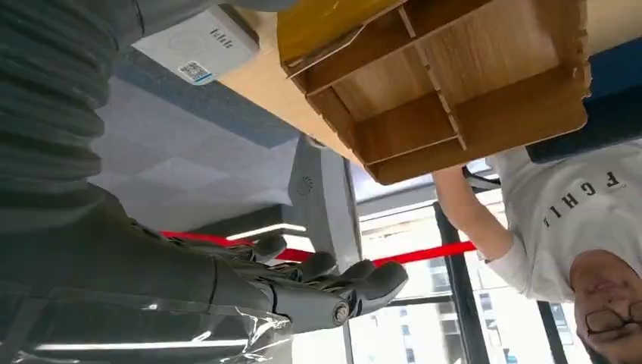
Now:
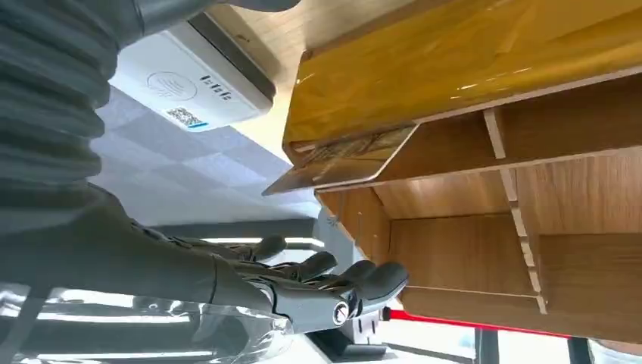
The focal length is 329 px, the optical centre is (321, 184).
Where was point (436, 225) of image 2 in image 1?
[389, 116]
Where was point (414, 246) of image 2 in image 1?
[377, 134]
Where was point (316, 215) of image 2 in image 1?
[282, 200]
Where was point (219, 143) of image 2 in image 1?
[173, 147]
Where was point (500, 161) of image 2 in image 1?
[414, 38]
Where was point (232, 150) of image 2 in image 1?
[186, 151]
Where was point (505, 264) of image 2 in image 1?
[436, 123]
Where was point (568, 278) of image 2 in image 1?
[475, 124]
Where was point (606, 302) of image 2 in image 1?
[496, 129]
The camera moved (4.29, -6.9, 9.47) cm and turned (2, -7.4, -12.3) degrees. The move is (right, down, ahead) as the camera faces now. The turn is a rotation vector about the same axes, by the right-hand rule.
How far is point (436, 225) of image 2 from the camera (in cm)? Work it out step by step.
Same point in image 1: (389, 116)
Lens distortion: small
With the camera's turn undone = (389, 116) rotated by (-2, 7.4, 12.3) degrees = (446, 147)
Disparity in y = 147 − 225 = -78 px
Pixels from centre = 147 − 184 = -37 px
Depth = (focal length × move down − pixels from centre × move ahead) / disparity = (329 × (-6.9) − (-37) × 9.47) / (-78) = (-2270.1 − (-350.39)) / (-78) = -1919.71 / (-78) = 24.6 cm
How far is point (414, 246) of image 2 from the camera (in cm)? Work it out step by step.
Same point in image 1: (377, 134)
Lens distortion: small
With the camera's turn undone = (377, 134) rotated by (-2, 7.4, 12.3) degrees = (430, 162)
Disparity in y = 162 − 246 = -84 px
Pixels from centre = 162 − 184 = -22 px
Depth = (focal length × move down − pixels from centre × move ahead) / disparity = (329 × (-6.9) − (-22) × 9.47) / (-84) = (-2270.1 − (-208.34)) / (-84) = -2061.76 / (-84) = 24.5 cm
